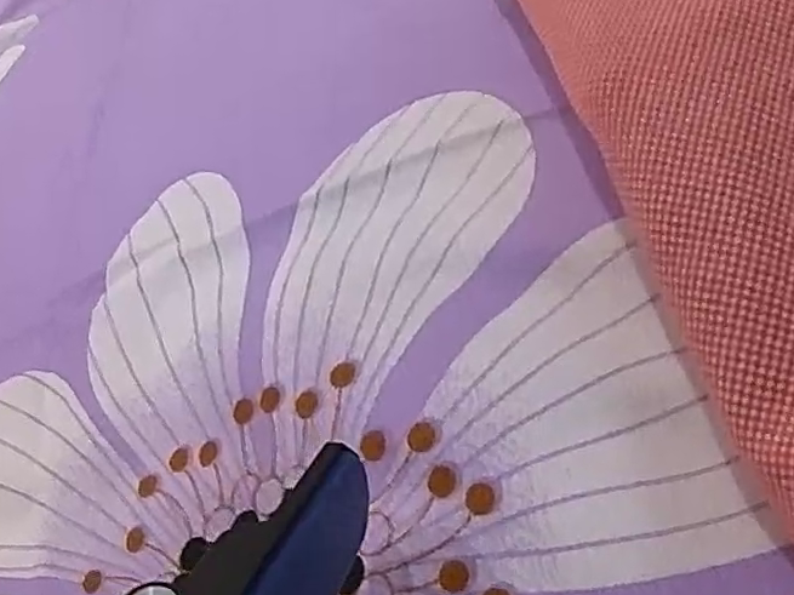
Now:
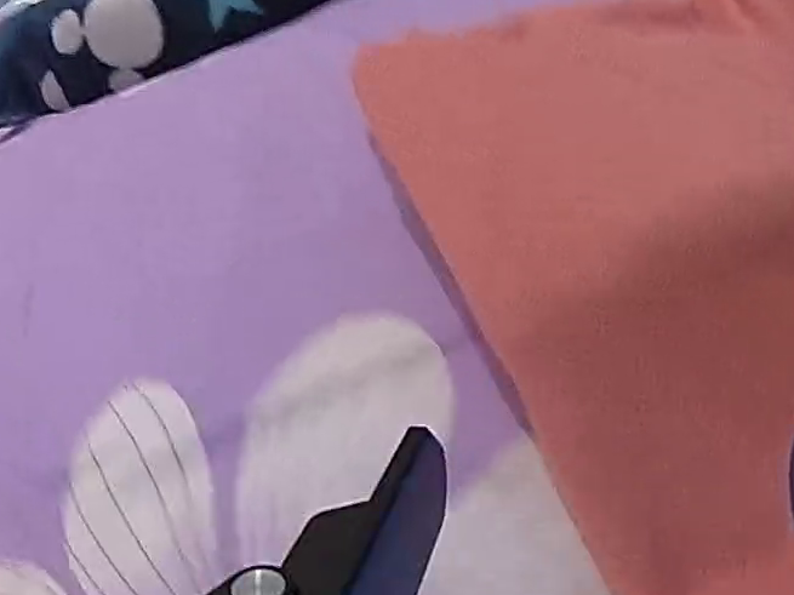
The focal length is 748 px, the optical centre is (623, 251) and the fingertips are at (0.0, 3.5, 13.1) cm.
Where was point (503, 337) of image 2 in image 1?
[597, 113]
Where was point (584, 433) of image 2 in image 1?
[685, 204]
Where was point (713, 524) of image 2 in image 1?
out of view
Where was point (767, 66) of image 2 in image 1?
out of view
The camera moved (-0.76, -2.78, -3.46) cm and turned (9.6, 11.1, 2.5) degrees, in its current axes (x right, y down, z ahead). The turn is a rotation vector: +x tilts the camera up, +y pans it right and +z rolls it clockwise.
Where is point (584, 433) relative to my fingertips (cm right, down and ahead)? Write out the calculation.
Match in image 1: (685, 204)
Lens distortion: small
With the camera's turn undone = (685, 204) rotated by (-9.6, -11.1, -2.5) degrees = (540, 331)
Disparity in y = 331 - 433 = -102 px
Pixels from centre = 331 - 251 = 80 px
Depth = (focal length × move down - pixels from centre × move ahead) / disparity = (748 × (-2.78) - 80 × (-3.46)) / (-102) = (-2079.44 - (-276.8)) / (-102) = -1802.64 / (-102) = 17.7 cm
Right of the camera = (x - centre x) × depth / focal length = (584 - 623) × 17.7 / 748 = -0.9 cm
Down from the camera = (y - centre y) × depth / focal length = (433 - 251) × 17.7 / 748 = 4.3 cm
From the fingertips = (right, down, depth) - fingertips = (-0.9, 4.3, 17.7) - (0.0, 3.5, 13.1) = (-0.9, 0.8, 4.6) cm
Between the fingers? no
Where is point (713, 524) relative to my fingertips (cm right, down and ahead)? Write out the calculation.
Match in image 1: out of view, so can't triangulate
Depth by eye ≈ 16.1 cm
Right of the camera ≈ 2.0 cm
Down from the camera ≈ 6.2 cm
From the fingertips = (right, down, depth) - fingertips = (2.0, 6.2, 16.1) - (0.0, 3.5, 13.1) = (2.0, 2.7, 3.0) cm
Between the fingers? no
